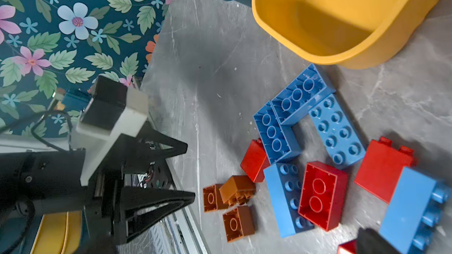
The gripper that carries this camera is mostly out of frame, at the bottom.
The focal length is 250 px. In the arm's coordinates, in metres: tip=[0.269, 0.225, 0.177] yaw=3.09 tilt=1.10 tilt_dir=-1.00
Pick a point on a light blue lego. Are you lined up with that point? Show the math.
Light blue lego: at (413, 215)
Going straight down, the gripper lands at: (384, 221)
Offset right in the image ≈ 0.028 m
Offset up in the image ≈ 0.006 m
Image right, in the arm's axes = (cos(yaw), sin(yaw)) = (cos(3.09), sin(3.09)) = (-0.999, 0.052)
Image up, in the arm's axes = (-sin(yaw), cos(yaw)) = (-0.052, -0.999)
Move = offset right * image right + offset up * image up = 0.028 * (-0.999, 0.052) + 0.006 * (-0.052, -0.999) = (-0.028, -0.005) m
Target = tip + move = (0.269, 0.225) + (-0.028, -0.005) = (0.241, 0.220) m
Distance to move = sqrt((-0.028)^2 + (-0.005)^2) = 0.028 m
Lined up (within 0.02 m)? 0.028 >= 0.02, so no
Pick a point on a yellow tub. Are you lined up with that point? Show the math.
Yellow tub: at (342, 3)
Going straight down, the gripper lands at: (384, 221)
Offset right in the image ≈ 0.000 m
Offset up in the image ≈ 0.197 m
Image right, in the arm's axes = (cos(yaw), sin(yaw)) = (cos(3.09), sin(3.09)) = (-0.999, 0.052)
Image up, in the arm's axes = (-sin(yaw), cos(yaw)) = (-0.052, -0.999)
Move = offset right * image right + offset up * image up = 0.000 * (-0.999, 0.052) + 0.197 * (-0.052, -0.999) = (-0.010, -0.197) m
Target = tip + move = (0.269, 0.225) + (-0.010, -0.197) = (0.259, 0.028) m
Distance to move = sqrt((-0.010)^2 + (-0.197)^2) = 0.197 m
Lined up (within 0.02 m)? 0.197 >= 0.02, so no
